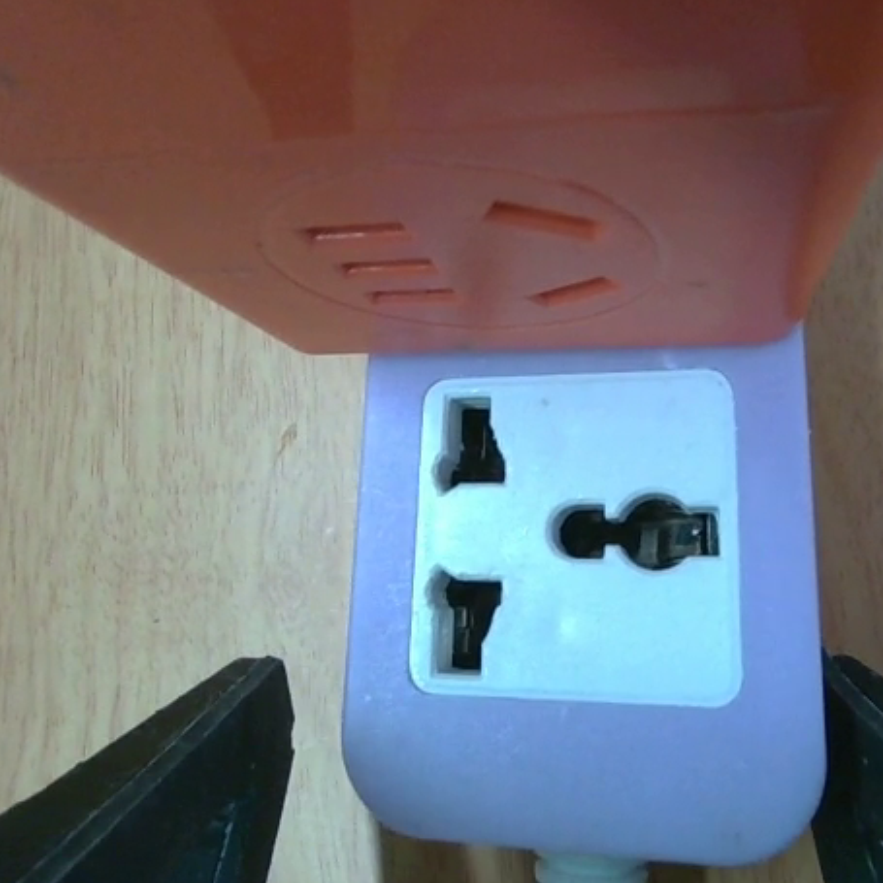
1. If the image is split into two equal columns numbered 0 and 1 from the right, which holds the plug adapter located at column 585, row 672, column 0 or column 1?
column 0
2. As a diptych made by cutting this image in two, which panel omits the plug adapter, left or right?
left
